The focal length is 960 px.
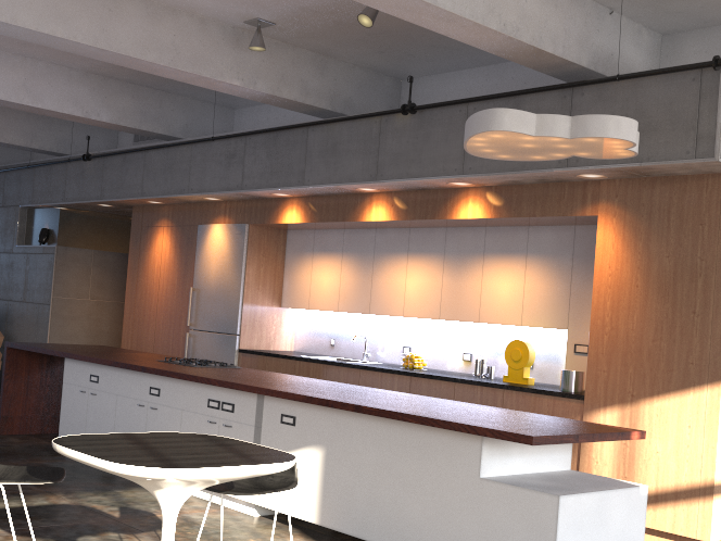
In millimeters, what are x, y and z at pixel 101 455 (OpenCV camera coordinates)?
(-932, 667, 3427)

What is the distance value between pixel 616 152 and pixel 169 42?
3.95 metres

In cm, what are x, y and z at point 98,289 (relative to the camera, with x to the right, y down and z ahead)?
(-370, 27, 1347)

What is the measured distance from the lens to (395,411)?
19.1 feet

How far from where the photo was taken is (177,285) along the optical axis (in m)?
11.7

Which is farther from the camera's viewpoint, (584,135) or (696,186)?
(696,186)

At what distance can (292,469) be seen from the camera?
4471 millimetres

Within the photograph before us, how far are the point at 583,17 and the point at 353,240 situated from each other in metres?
3.90

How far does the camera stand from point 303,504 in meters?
6.49

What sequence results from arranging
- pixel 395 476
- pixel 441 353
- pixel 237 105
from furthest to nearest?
1. pixel 237 105
2. pixel 441 353
3. pixel 395 476

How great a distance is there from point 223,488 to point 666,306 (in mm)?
3993

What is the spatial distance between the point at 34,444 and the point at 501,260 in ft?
16.0

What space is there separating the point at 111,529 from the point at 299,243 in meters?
5.20

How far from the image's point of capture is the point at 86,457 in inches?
135

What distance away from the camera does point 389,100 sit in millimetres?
9853

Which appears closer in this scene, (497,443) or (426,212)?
(497,443)

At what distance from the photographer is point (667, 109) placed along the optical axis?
661 cm

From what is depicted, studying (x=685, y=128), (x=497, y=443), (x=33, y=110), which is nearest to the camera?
(x=497, y=443)

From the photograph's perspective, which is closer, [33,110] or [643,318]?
[643,318]

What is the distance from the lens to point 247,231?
1071cm

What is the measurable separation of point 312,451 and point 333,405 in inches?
19.0

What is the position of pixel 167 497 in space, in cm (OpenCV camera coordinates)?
(-74, 87, 365)

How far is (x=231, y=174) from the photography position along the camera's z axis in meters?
10.2
